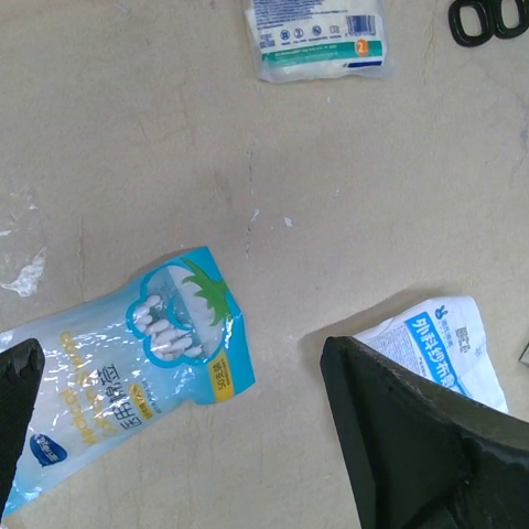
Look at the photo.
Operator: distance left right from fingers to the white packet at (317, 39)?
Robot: Something like 6.7 centimeters right.
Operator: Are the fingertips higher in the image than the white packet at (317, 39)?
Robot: No.
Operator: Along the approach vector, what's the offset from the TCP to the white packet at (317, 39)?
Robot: That'd be 20.4 centimeters.
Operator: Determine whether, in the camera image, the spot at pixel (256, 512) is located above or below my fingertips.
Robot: In the camera image, the spot at pixel (256, 512) is below the fingertips.
